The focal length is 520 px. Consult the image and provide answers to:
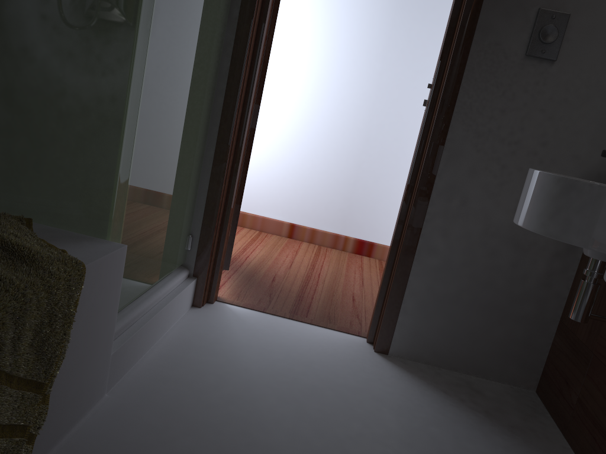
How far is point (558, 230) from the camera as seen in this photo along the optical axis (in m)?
1.39

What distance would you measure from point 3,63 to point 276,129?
236 centimetres

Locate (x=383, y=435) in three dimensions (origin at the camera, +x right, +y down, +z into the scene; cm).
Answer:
(24, 63, 159)

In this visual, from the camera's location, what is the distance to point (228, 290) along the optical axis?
2.48 meters

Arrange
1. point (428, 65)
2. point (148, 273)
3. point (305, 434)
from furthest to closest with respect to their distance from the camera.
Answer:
1. point (428, 65)
2. point (148, 273)
3. point (305, 434)

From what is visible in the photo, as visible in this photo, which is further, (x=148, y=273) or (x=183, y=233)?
(x=183, y=233)

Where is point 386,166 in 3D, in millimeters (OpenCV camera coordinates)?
(568, -410, 3582)

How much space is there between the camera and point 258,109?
2.21m

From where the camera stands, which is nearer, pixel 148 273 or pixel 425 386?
pixel 148 273

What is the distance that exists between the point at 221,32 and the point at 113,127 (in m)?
0.78

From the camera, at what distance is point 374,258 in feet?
12.1

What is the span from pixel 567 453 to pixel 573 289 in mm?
597

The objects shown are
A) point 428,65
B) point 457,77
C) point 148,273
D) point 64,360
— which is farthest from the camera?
point 428,65

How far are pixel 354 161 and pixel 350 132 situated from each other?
0.20m

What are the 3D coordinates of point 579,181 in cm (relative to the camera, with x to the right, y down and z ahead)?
(71, -12, 135)

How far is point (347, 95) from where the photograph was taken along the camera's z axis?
352cm

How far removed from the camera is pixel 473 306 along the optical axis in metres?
2.09

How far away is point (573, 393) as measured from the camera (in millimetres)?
1815

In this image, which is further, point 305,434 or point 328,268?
point 328,268

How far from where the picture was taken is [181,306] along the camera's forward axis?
81.2 inches

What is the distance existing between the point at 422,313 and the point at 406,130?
1.74 m

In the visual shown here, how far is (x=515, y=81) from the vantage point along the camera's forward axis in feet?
6.27

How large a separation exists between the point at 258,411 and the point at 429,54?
2666 millimetres
